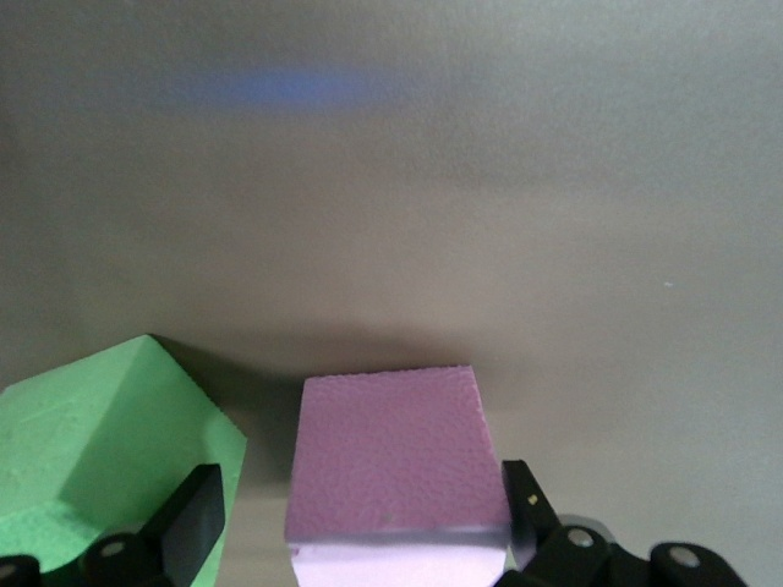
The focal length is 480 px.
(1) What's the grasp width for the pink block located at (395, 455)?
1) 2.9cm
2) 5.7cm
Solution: 2
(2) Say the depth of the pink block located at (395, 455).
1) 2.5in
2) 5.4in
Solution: 2
